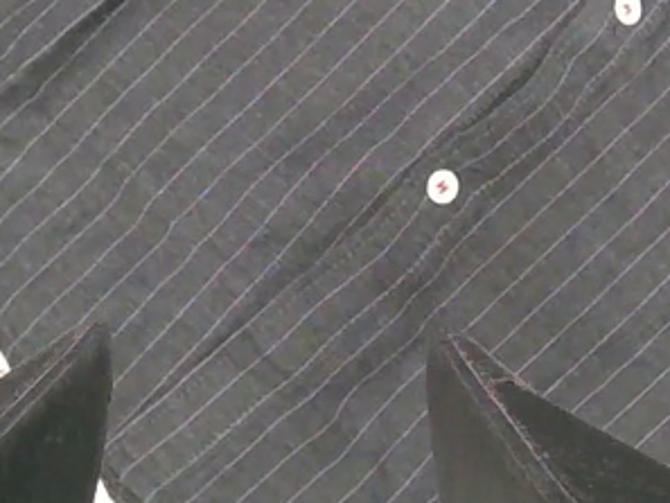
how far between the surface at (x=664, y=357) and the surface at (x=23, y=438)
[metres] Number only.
0.255
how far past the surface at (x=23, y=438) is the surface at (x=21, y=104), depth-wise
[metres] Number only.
0.210
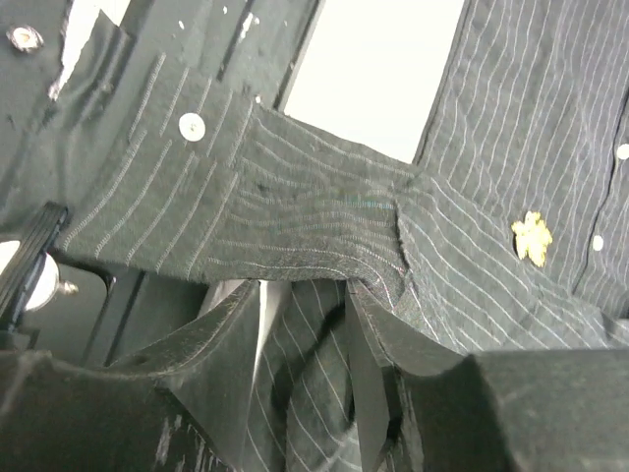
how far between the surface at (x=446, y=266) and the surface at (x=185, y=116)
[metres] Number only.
0.176
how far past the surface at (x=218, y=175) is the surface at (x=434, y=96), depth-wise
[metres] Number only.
0.062
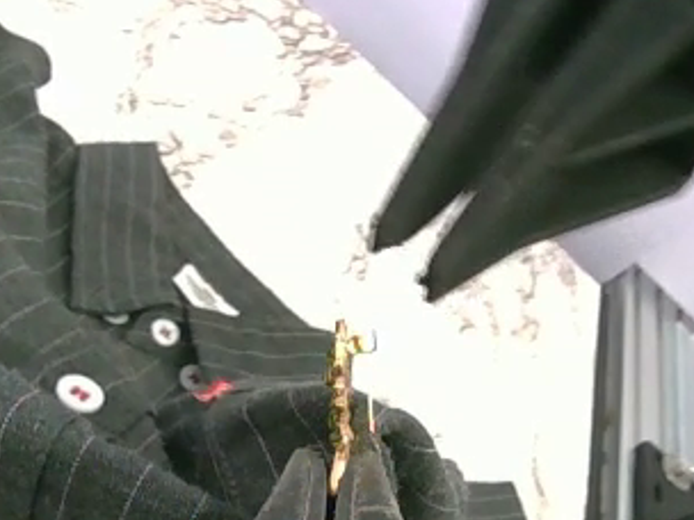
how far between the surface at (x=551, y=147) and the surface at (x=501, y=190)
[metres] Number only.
0.013
